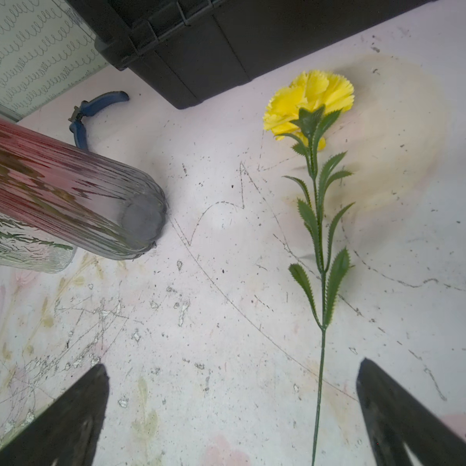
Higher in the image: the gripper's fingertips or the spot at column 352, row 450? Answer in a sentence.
The gripper's fingertips are higher in the image.
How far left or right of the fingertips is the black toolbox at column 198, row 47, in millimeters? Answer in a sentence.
The arm's lateral step to align the jaws with the black toolbox at column 198, row 47 is 33 mm to the left.
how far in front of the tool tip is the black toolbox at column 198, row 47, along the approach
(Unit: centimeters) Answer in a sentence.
In the pointing direction, the distance still to close between the jaws and the black toolbox at column 198, row 47 is 23.9 cm.
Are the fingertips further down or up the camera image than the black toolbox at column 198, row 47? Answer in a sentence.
The fingertips are further down in the camera image.
